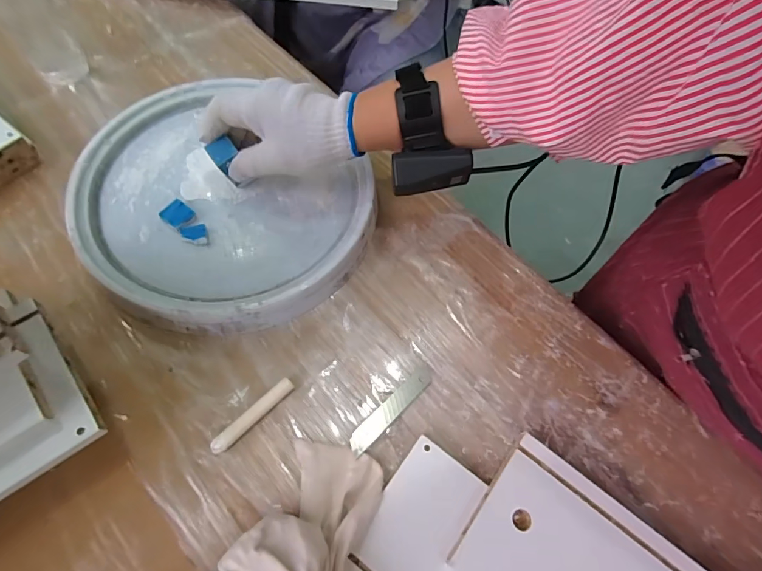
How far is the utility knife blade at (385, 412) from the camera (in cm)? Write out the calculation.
Edges: (429, 371), (350, 449)
Actual size ≈ 9.9 cm
Size in pixels = √((429 − 350)² + (449 − 371)²) = 111 px
Focal length ≈ 420 px
Depth = focal length × actual size ÷ size in pixels = 420 × 9.9 ÷ 111 = 37.5 cm
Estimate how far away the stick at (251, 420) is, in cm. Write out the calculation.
Edges: (212, 452), (291, 381)
Actual size ≈ 9.1 cm
Size in pixels = √((291 − 212)² + (452 − 381)²) = 106 px
Depth = focal length × actual size ÷ size in pixels = 420 × 9.1 ÷ 106 = 36.1 cm
